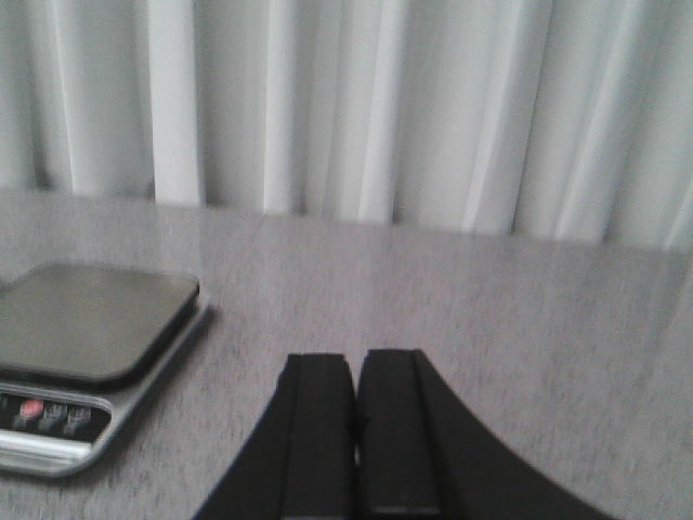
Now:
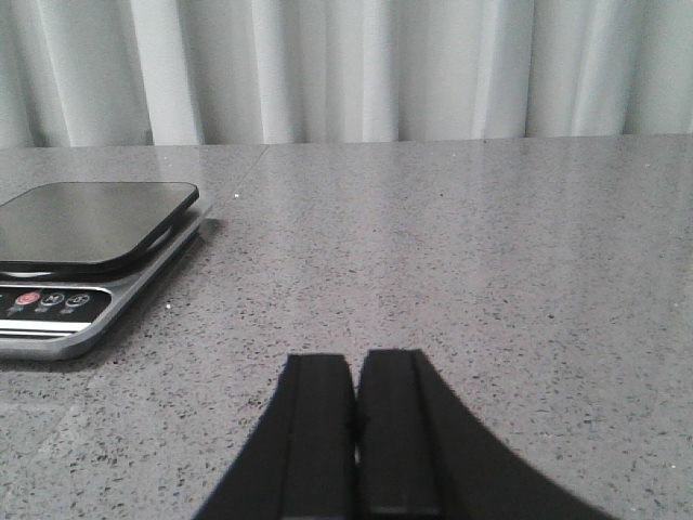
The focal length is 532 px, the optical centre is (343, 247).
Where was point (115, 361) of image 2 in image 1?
[110, 480]
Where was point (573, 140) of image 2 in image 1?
[556, 246]
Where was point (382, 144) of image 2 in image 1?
[377, 228]
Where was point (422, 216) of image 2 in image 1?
[409, 325]
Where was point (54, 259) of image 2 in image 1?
[58, 367]
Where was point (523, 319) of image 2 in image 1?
hidden
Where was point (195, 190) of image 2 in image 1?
[196, 286]
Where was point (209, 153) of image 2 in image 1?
[209, 219]
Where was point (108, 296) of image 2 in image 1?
[109, 411]
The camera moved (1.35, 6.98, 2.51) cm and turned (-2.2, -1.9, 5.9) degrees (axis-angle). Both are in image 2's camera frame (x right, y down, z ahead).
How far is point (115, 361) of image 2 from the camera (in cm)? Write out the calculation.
Same point in image 1: (110, 480)
Lens distortion: small
Corrected for the turn = (110, 480) rotated by (2.2, 1.9, -5.9) degrees = (158, 474)
Parallax in y = 474 - 361 = 113 px
Pixels from centre = 474 - 247 = 227 px
Depth = (focal length · move down - pixels from centre · move ahead) / parallax = (532 · 6.98 - 227 · 2.51) / 113 = (3713.36 - 569.77) / 113 = 3143.59 / 113 = 27.8 cm
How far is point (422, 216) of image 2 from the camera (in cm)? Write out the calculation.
Same point in image 1: (409, 325)
Lens distortion: small
Corrected for the turn = (409, 325) rotated by (2.2, 1.9, -5.9) degrees = (433, 297)
Parallax in y = 297 - 216 = 81 px
Pixels from centre = 297 - 247 = 50 px
Depth = (focal length · move down - pixels from centre · move ahead) / parallax = (532 · 6.98 - 50 · 2.51) / 81 = (3713.36 - 125.5) / 81 = 3587.86 / 81 = 44.3 cm
